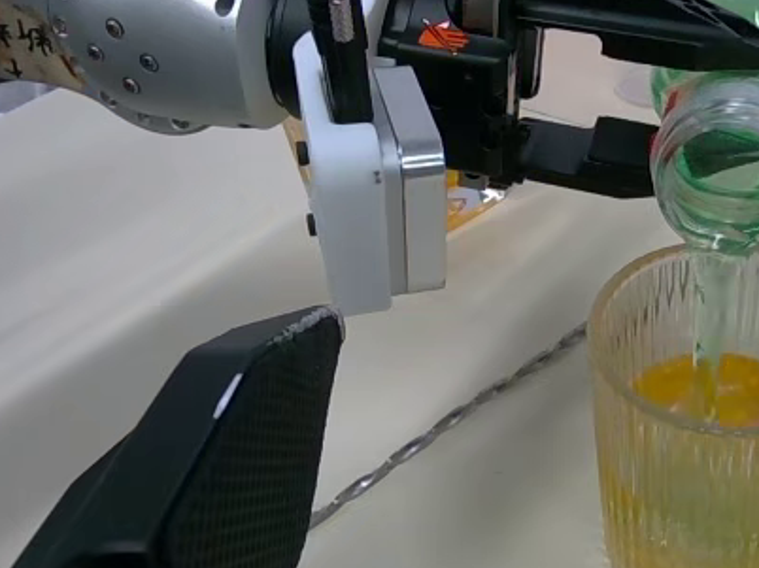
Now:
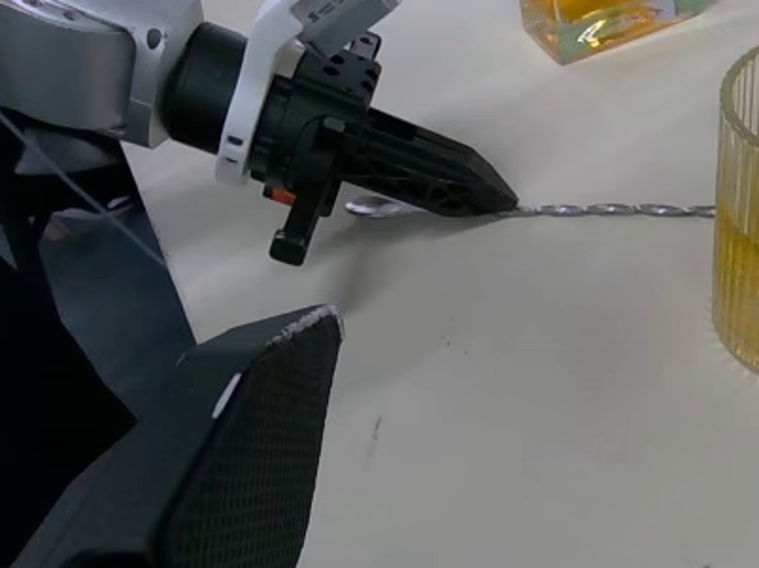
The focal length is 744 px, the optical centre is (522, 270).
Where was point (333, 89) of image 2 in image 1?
moved
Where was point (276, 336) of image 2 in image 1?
on the gripper
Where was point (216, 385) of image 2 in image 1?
on the gripper
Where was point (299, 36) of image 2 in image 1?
moved
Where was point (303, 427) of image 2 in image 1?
on the gripper
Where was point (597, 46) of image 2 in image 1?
hidden
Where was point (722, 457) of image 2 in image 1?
out of view
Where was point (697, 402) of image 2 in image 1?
out of view
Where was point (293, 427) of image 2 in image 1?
on the gripper
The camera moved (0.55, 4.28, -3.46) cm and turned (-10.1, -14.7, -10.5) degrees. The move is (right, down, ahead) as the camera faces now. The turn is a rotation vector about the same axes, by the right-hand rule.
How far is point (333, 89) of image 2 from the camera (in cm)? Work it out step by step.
In image 1: it moved, so can't triangulate
Depth ≈ 27.8 cm
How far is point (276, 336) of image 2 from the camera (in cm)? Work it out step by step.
In image 1: it moves with the camera, so can't triangulate
Depth ≈ 8.0 cm
